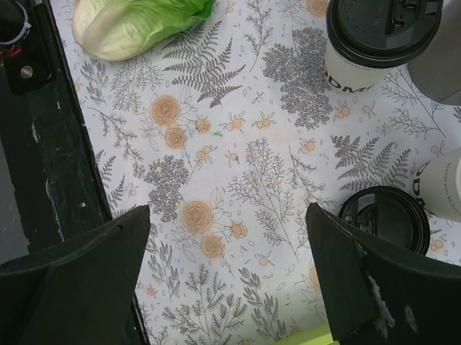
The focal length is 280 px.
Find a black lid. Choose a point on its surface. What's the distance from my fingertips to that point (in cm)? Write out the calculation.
Where the fingertips would meet: pixel (228, 212), depth ≈ 14.9 cm
Black lid: pixel (385, 212), depth ≈ 30.7 cm
Ahead = object depth - fingertip depth = 30.7 - 14.9 = 15.8 cm
Right of the fingertips ≈ 17.0 cm
Down from the fingertips ≈ 2.1 cm
Straight-line distance = sqrt(ahead^2 + right^2 + down^2) = sqrt(15.8^2 + 17.0^2 + 2.1^2) = 23.3 cm
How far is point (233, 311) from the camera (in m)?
0.34
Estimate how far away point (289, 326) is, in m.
0.33
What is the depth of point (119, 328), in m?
0.11
